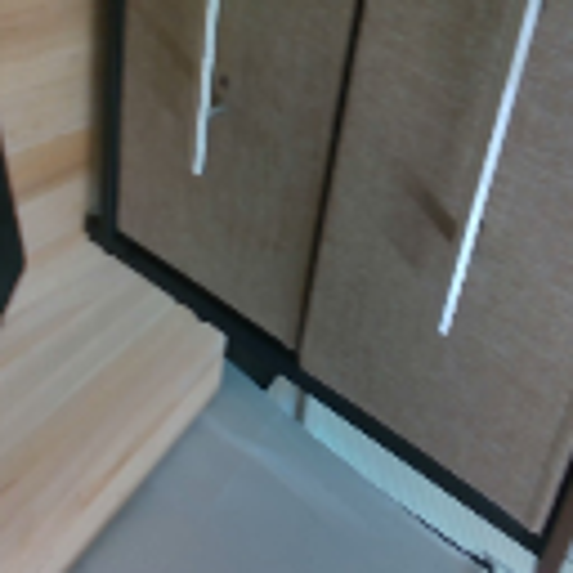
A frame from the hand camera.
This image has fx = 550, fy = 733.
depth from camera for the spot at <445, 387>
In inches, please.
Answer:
16.5
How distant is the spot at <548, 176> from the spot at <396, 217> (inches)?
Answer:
4.0
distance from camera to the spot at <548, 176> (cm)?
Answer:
35.1
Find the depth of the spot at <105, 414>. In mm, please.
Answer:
680
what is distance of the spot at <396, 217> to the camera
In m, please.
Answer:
0.406
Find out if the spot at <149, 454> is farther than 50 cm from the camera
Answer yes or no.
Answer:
Yes
